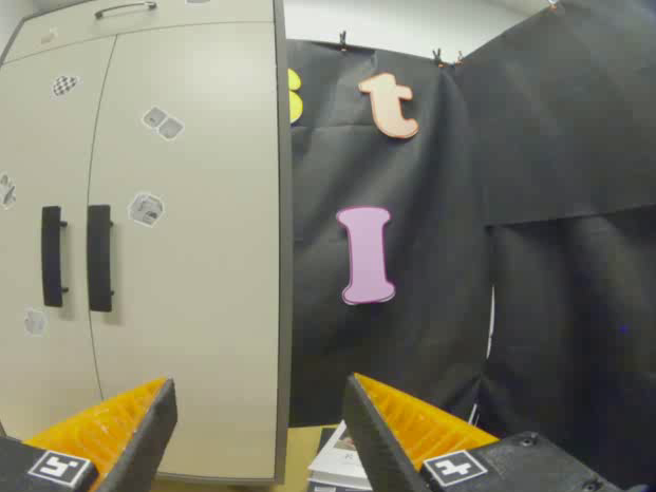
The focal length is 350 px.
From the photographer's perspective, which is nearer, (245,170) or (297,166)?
(245,170)

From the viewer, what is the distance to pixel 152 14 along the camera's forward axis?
37.7 cm

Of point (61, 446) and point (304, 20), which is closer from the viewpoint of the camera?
point (61, 446)

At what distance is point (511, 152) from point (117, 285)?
106.9 centimetres

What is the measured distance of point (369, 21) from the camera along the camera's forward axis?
3.548ft

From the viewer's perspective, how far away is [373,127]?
3.301 feet

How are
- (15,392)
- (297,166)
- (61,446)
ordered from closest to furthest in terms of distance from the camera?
(61,446)
(15,392)
(297,166)

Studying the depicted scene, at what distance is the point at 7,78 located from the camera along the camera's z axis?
29.9cm

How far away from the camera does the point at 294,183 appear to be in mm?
947

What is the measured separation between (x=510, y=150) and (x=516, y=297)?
0.49 meters

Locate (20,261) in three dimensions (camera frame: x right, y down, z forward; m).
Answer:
(-0.423, 0.022, 0.327)

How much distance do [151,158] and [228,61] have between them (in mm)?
193

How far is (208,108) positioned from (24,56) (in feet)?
1.30

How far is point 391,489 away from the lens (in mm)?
77

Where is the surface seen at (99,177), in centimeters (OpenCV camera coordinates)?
(-29.0, -10.5, 35.9)

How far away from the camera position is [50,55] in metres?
0.33

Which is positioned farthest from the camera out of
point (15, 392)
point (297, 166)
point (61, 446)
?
point (297, 166)

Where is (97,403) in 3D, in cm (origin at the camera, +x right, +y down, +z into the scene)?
(-32.4, 26.9, 36.1)

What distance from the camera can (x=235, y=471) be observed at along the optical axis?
0.40 meters

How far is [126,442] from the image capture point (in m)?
0.07

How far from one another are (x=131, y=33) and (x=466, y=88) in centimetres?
109.0

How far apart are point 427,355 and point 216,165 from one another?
0.91m

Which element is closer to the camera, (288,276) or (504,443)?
(504,443)
